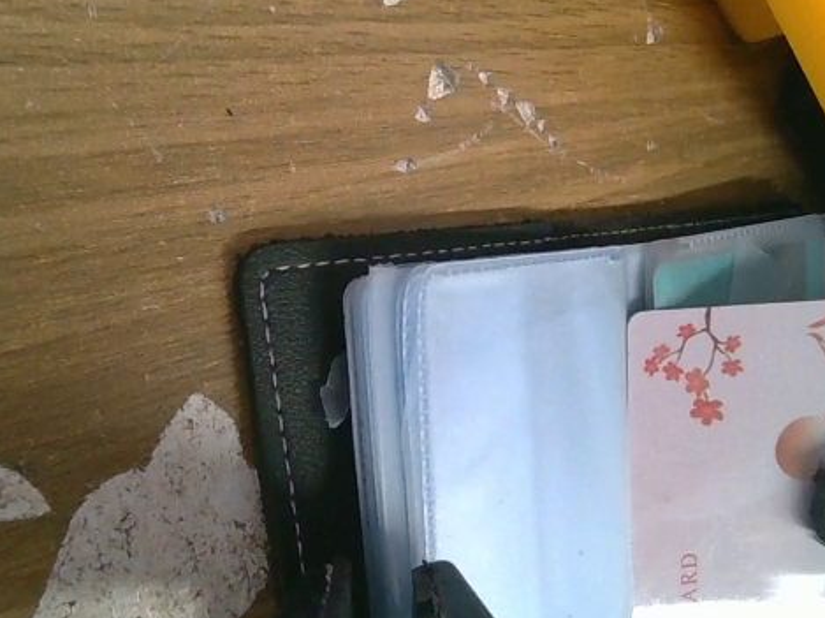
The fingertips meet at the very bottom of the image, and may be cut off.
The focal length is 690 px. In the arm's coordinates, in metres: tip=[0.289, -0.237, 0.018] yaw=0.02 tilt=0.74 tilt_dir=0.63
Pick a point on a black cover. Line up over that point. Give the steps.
Black cover: at (289, 335)
Going straight down, the gripper lands at: (382, 607)
Error right in the picture ≈ -0.011 m
Error up in the picture ≈ 0.038 m
Picture right, in the arm's axes = (cos(yaw), sin(yaw)) = (cos(0.02), sin(0.02)) = (1.000, 0.020)
Picture up, in the arm's axes = (-sin(yaw), cos(yaw)) = (-0.020, 1.000)
Move = error right × picture right + error up × picture up = -0.011 × (1.000, 0.020) + 0.038 × (-0.020, 1.000) = (-0.012, 0.038) m
Target = tip + move = (0.289, -0.237) + (-0.012, 0.038) = (0.277, -0.199) m
Length of the move = √((-0.012)² + 0.038²) = 0.040 m
Lined up to begin with (within 0.02 m)? 0.040 ≥ 0.02, so no
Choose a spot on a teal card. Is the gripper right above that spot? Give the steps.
Teal card: at (715, 279)
Going straight down, the gripper lands at: (382, 607)
Error right in the picture ≈ 0.078 m
Error up in the picture ≈ 0.046 m
Picture right, in the arm's axes = (cos(yaw), sin(yaw)) = (cos(0.02), sin(0.02)) = (1.000, 0.020)
Picture up, in the arm's axes = (-sin(yaw), cos(yaw)) = (-0.020, 1.000)
Move = error right × picture right + error up × picture up = 0.078 × (1.000, 0.020) + 0.046 × (-0.020, 1.000) = (0.077, 0.048) m
Target = tip + move = (0.289, -0.237) + (0.077, 0.048) = (0.366, -0.189) m
Length of the move = √(0.077² + 0.048²) = 0.091 m
Lined up (within 0.02 m)? 0.091 ≥ 0.02, so no
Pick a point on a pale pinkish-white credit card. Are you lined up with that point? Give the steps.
Pale pinkish-white credit card: at (732, 511)
Going straight down, the gripper lands at: (382, 607)
Error right in the picture ≈ 0.075 m
Error up in the picture ≈ 0.002 m
Picture right, in the arm's axes = (cos(yaw), sin(yaw)) = (cos(0.02), sin(0.02)) = (1.000, 0.020)
Picture up, in the arm's axes = (-sin(yaw), cos(yaw)) = (-0.020, 1.000)
Move = error right × picture right + error up × picture up = 0.075 × (1.000, 0.020) + 0.002 × (-0.020, 1.000) = (0.075, 0.004) m
Target = tip + move = (0.289, -0.237) + (0.075, 0.004) = (0.364, -0.233) m
Length of the move = √(0.075² + 0.004²) = 0.075 m
Lined up (within 0.02 m)? 0.075 ≥ 0.02, so no
